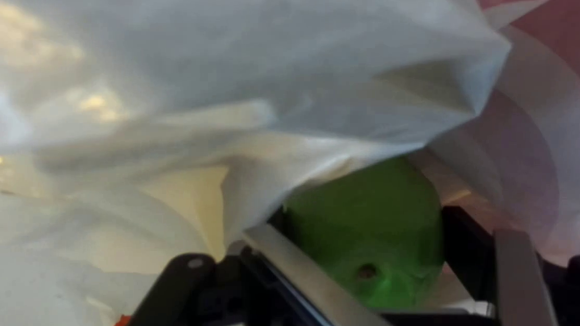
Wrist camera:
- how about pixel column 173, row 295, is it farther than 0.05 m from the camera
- yes
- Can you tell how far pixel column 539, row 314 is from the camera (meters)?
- 0.082 m
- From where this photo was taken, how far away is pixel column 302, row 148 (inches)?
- 5.9 in
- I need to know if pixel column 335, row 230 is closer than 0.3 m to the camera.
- yes
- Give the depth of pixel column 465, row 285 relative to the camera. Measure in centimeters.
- 14.1 cm
